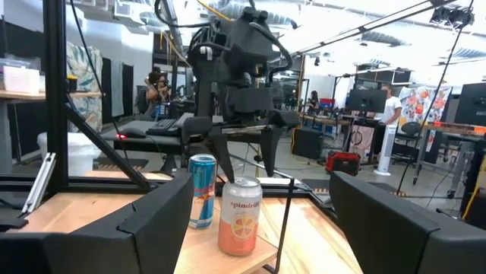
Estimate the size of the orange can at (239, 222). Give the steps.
True span ≈ 13.0 cm
Endpoints: (236, 255), (244, 176)
Span in the image = √((244 - 236)² + (255 - 176)²) = 79 px
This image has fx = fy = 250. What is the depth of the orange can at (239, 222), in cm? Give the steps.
Depth = focal length · true span / span in the image = 250 · 13.0 / 79 = 41.1 cm
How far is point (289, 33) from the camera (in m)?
5.097
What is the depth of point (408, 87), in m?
5.117
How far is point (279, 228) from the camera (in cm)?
59.6
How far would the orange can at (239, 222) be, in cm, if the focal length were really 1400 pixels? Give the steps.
Depth = focal length · true span / span in the image = 1400 · 13.0 / 79 = 230.4 cm
